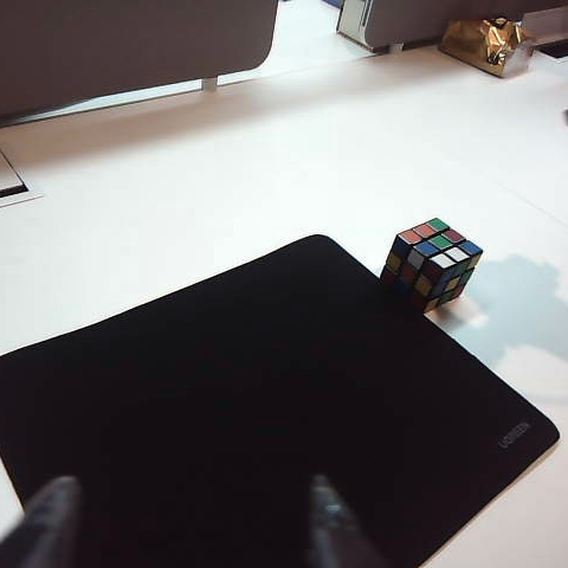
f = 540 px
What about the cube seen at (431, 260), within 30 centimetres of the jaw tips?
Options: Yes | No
No
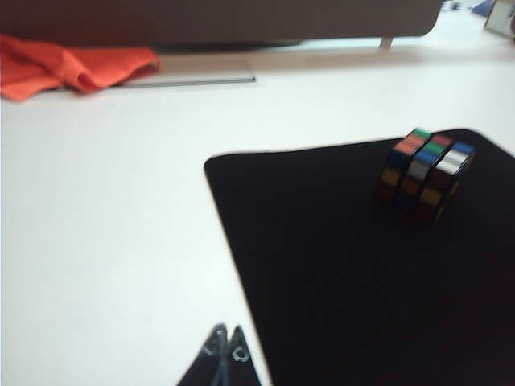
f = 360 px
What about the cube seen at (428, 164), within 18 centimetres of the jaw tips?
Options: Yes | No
No
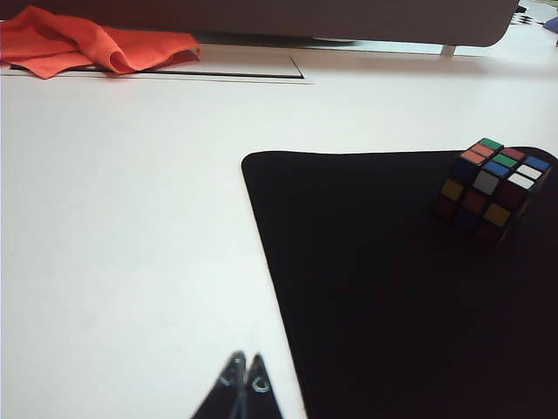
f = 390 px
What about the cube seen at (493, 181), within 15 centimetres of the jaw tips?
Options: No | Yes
No
